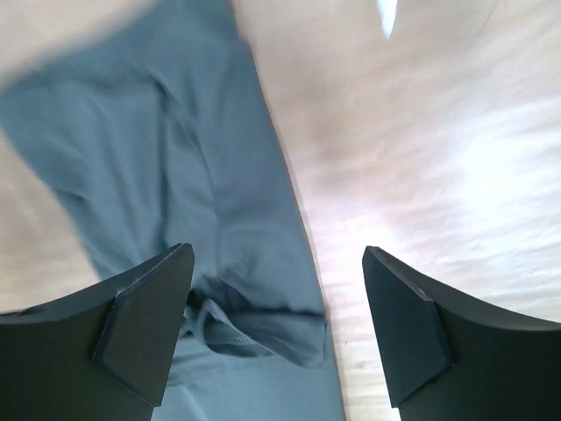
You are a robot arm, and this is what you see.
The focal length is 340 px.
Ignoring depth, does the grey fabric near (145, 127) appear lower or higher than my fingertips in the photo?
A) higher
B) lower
A
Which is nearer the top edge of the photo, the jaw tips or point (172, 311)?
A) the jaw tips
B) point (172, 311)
A
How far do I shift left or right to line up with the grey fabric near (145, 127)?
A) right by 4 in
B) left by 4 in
B
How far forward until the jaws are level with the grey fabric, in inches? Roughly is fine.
5 in
